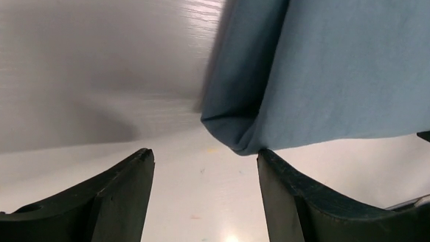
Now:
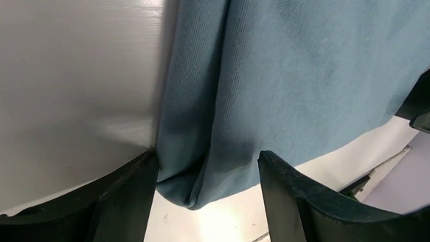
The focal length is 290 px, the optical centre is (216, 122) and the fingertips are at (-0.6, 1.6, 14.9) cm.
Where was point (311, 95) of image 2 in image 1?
[382, 47]
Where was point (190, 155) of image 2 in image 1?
[243, 95]
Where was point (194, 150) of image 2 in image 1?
[248, 91]
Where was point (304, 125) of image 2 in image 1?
[370, 85]
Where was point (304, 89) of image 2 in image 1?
[376, 38]
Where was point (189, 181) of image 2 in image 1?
[240, 124]
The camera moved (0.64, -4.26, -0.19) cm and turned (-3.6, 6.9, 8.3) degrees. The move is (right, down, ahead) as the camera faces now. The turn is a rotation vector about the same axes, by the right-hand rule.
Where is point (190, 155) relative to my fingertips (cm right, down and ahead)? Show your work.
Same point in image 1: (243, 95)
Lens distortion: small
Corrected for the turn = (243, 95) rotated by (3.6, -6.9, -8.3) degrees = (203, 76)
Disparity in y = 76 - 155 = -79 px
Pixels from centre = 76 - 122 = -46 px
Depth = (focal length * move down - pixels from centre * move ahead) / disparity = (290 * (-4.26) - (-46) * (-0.19)) / (-79) = (-1235.4 - 8.74) / (-79) = -1244.14 / (-79) = 15.7 cm
Right of the camera = (x - centre x) * depth / focal length = (190 - 216) * 15.7 / 290 = -1.4 cm
Down from the camera = (y - centre y) * depth / focal length = (155 - 122) * 15.7 / 290 = 1.8 cm
Offset = (right, down, depth) - fingertips = (-1.4, 1.8, 15.7) - (-0.6, 1.6, 14.9) = (-0.8, 0.2, 0.8) cm
Is that point where the fingertips would close? yes
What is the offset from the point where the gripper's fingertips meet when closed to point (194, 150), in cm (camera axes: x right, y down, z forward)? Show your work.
Same point in image 1: (248, 91)
Lens distortion: small
Corrected for the turn = (248, 91) rotated by (3.6, -6.9, -8.3) degrees = (207, 71)
Disparity in y = 71 - 150 = -79 px
Pixels from centre = 71 - 122 = -51 px
Depth = (focal length * move down - pixels from centre * move ahead) / disparity = (290 * (-4.26) - (-51) * (-0.19)) / (-79) = (-1235.4 - 9.69) / (-79) = -1245.09 / (-79) = 15.8 cm
Right of the camera = (x - centre x) * depth / focal length = (194 - 216) * 15.8 / 290 = -1.2 cm
Down from the camera = (y - centre y) * depth / focal length = (150 - 122) * 15.8 / 290 = 1.5 cm
Offset = (right, down, depth) - fingertips = (-1.2, 1.5, 15.8) - (-0.6, 1.6, 14.9) = (-0.6, -0.1, 0.9) cm
Is that point where the fingertips would close? maybe
